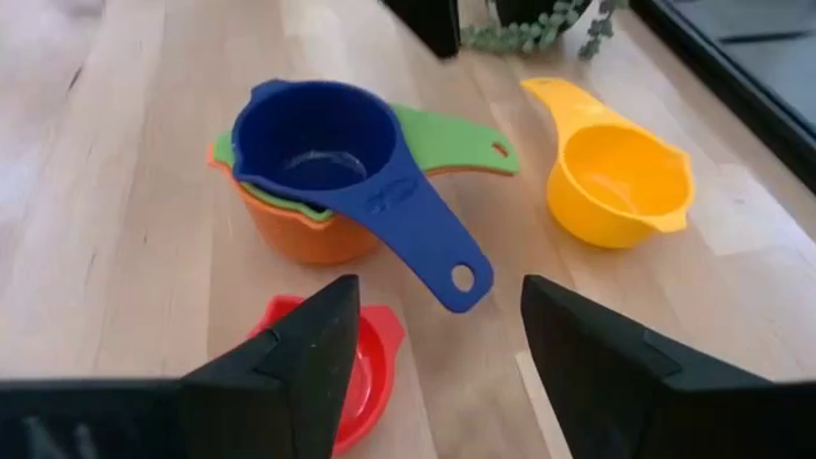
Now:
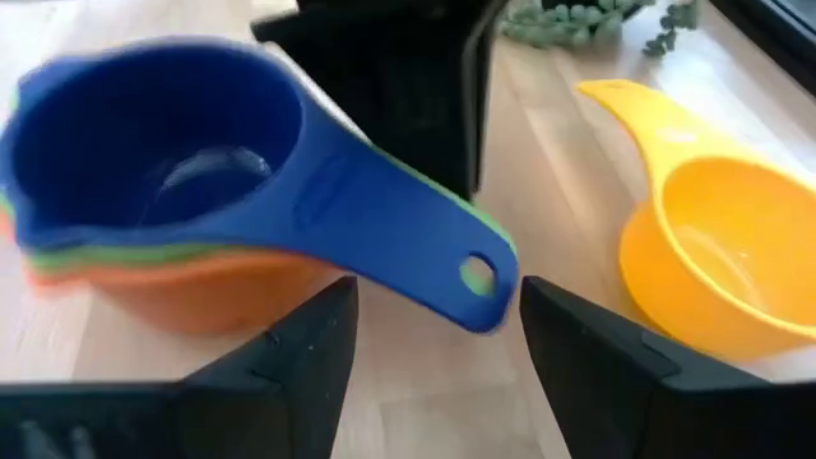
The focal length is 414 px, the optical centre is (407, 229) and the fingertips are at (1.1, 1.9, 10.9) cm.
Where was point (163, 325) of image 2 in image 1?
[274, 250]
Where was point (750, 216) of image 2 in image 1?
[626, 161]
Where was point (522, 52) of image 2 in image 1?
[486, 59]
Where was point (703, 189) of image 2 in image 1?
[596, 147]
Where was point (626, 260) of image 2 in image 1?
[548, 195]
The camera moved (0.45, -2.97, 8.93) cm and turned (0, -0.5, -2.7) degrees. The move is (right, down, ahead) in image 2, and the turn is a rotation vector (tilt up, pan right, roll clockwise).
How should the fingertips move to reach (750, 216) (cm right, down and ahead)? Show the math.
In image 1: (626, 161)
Lens distortion: small
Corrected for the turn = (626, 161) rotated by (0, 0.5, 2.7) degrees = (634, 171)
Shift in x = 634 − 750 = -116 px
Pixels from centre = 634 − 407 = 227 px
Depth = (focal length × move right − pixels from centre × move ahead) ÷ shift = (414 × 0.45 − 227 × 8.93) ÷ (-116) = (186.3 − 2027.11) ÷ (-116) = -1840.81 ÷ (-116) = 15.9 cm
Right of the camera ≈ 13.4 cm
Down from the camera ≈ -0.5 cm
Offset = (right, down, depth) − fingertips = (13.4, -0.5, 15.9) − (1.1, 1.9, 10.9) = (12.3, -2.4, 5.0) cm
Would the fingertips close on that exact spot? no
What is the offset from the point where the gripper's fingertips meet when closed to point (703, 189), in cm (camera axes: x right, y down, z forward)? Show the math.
In image 1: (596, 147)
Lens distortion: small
Corrected for the turn = (596, 147) rotated by (0, 0.5, 2.7) degrees = (604, 156)
Shift in x = 604 − 703 = -99 px
Pixels from centre = 604 − 407 = 197 px
Depth = (focal length × move right − pixels from centre × move ahead) ÷ shift = (414 × 0.45 − 197 × 8.93) ÷ (-99) = (186.3 − 1759.21) ÷ (-99) = -1572.91 ÷ (-99) = 15.9 cm
Right of the camera = (x − centre x) × depth ÷ focal length = (703 − 407) × 15.9 ÷ 414 = 11.4 cm
Down from the camera = (y − centre y) × depth ÷ focal length = (189 − 229) × 15.9 ÷ 414 = -1.5 cm
Offset = (right, down, depth) − fingertips = (11.4, -1.5, 15.9) − (1.1, 1.9, 10.9) = (10.3, -3.4, 5.0) cm
Would the fingertips close on that exact spot? no
